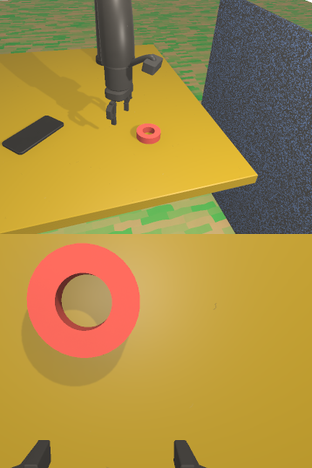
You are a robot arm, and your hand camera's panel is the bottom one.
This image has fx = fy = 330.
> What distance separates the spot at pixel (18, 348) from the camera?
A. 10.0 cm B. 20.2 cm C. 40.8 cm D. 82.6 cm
B
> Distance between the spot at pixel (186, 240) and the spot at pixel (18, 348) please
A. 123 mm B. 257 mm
A
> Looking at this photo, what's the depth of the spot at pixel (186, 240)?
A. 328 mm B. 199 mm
B
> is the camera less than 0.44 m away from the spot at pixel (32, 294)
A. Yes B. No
A
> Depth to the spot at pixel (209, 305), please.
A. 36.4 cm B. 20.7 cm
B
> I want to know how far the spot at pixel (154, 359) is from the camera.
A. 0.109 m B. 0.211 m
B
